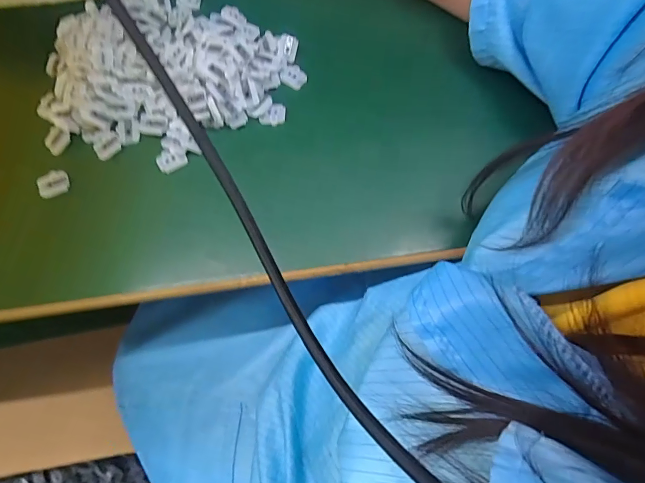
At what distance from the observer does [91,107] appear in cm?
30.0

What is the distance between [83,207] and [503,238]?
1.884 feet

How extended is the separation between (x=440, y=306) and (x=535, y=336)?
1.50 inches

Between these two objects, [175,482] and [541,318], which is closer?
[541,318]

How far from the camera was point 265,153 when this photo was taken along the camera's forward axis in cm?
49.8

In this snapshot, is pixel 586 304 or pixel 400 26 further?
pixel 400 26

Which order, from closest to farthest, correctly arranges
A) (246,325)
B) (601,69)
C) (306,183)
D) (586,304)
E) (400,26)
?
(586,304) → (601,69) → (400,26) → (246,325) → (306,183)

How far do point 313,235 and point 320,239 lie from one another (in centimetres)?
1.3

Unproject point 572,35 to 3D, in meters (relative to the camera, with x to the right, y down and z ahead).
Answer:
(0.159, -0.131, 0.242)

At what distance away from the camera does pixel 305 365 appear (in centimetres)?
31.8

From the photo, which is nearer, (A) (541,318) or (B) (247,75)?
(A) (541,318)

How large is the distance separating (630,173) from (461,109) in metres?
0.259

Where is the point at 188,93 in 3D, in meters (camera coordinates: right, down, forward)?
(-0.106, -0.118, 0.297)

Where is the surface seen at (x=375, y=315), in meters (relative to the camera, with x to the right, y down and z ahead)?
(0.040, 0.057, 0.296)

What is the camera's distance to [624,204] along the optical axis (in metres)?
0.161

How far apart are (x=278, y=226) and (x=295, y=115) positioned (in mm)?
181

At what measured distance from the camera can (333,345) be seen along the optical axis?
13.21 inches

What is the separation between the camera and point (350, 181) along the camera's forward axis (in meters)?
0.529

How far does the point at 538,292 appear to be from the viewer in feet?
0.538

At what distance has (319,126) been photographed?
46.3 centimetres

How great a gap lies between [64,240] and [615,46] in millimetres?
665

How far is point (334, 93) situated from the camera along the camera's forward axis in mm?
417

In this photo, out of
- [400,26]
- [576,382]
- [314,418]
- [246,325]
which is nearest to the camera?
[576,382]
